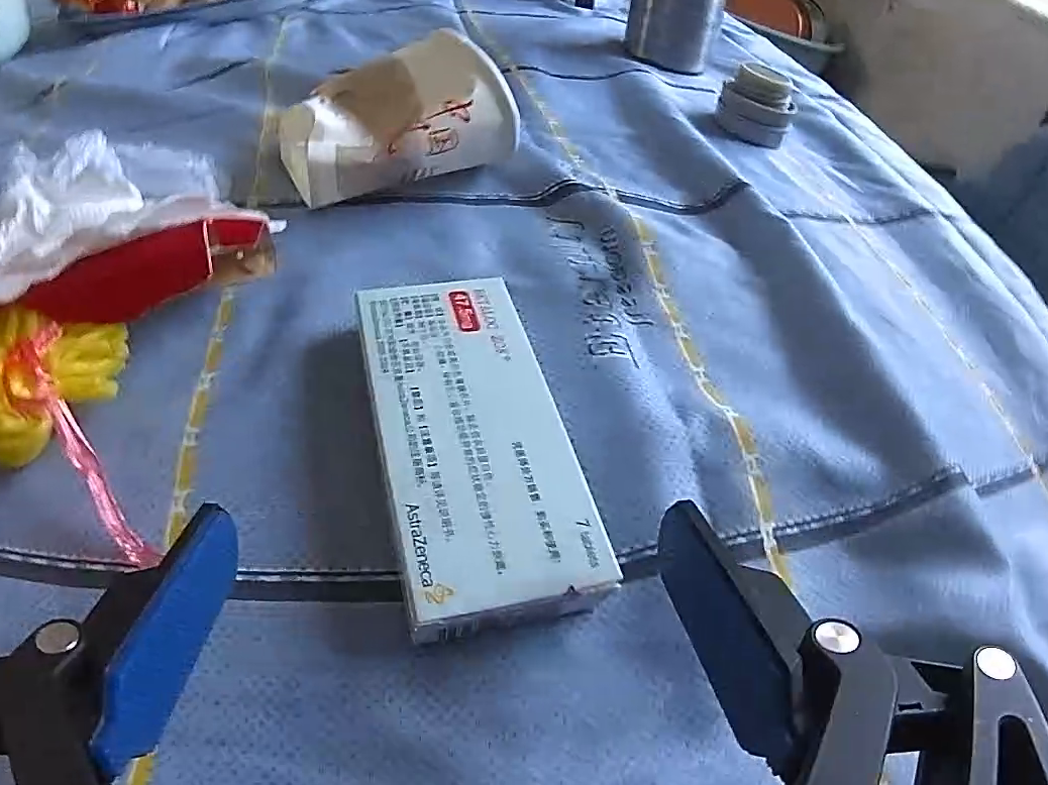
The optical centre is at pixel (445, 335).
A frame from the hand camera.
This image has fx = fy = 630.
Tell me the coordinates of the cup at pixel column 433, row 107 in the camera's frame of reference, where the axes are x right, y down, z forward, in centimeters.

(-0.7, -9.3, 22.9)

